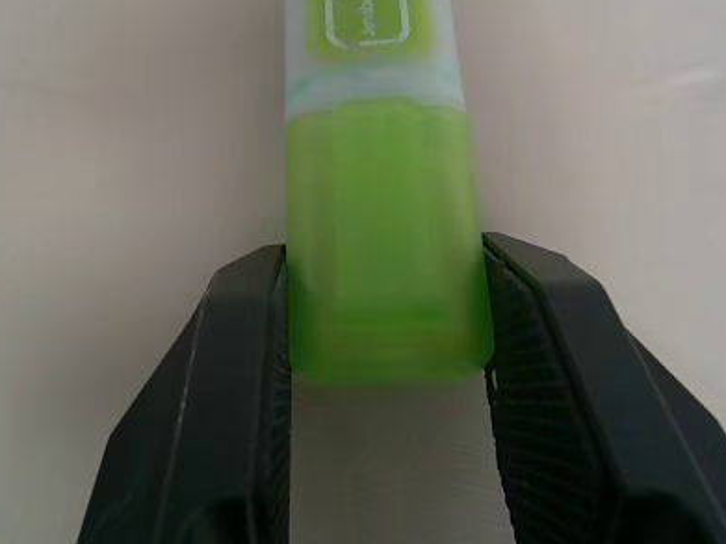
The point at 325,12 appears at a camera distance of ninety-five millimetres.
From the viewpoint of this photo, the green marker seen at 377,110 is ninety millimetres away.
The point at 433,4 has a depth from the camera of ninety-six millimetres.
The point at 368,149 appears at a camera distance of eighty-nine millimetres.
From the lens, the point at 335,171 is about eighty-eight millimetres away.
